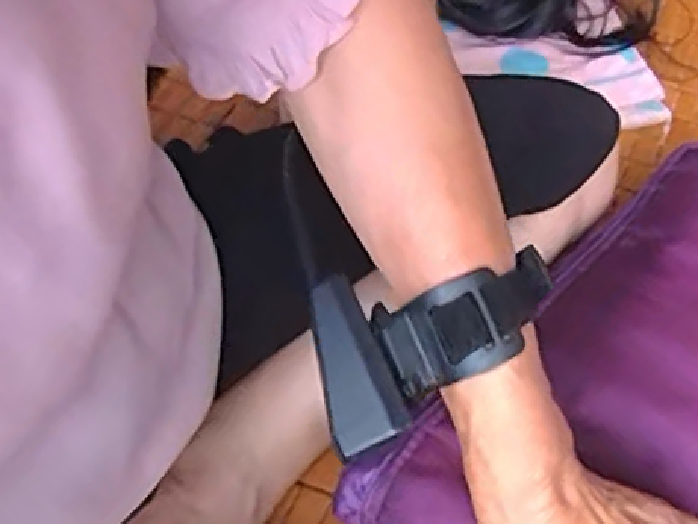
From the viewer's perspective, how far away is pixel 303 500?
1.688 ft

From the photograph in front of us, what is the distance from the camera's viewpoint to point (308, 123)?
0.341 m

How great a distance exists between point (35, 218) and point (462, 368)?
151 mm

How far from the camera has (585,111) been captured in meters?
0.569

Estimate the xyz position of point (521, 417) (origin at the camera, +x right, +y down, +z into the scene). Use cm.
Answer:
(6.5, 5.8, 31.1)

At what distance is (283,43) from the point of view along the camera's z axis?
1.050ft

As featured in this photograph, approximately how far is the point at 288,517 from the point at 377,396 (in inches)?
8.39

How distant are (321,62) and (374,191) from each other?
0.170 ft

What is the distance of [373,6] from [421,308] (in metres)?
0.114

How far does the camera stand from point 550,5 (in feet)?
2.325

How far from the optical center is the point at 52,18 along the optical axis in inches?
9.40

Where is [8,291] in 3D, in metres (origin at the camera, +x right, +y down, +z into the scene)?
(-0.094, 0.008, 0.254)

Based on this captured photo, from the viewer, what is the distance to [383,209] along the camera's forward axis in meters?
0.321

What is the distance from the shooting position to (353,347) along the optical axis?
1.096ft

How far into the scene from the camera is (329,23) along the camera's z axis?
0.307 meters

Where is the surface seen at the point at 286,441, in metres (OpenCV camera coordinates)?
(-0.032, 0.101, 0.489)
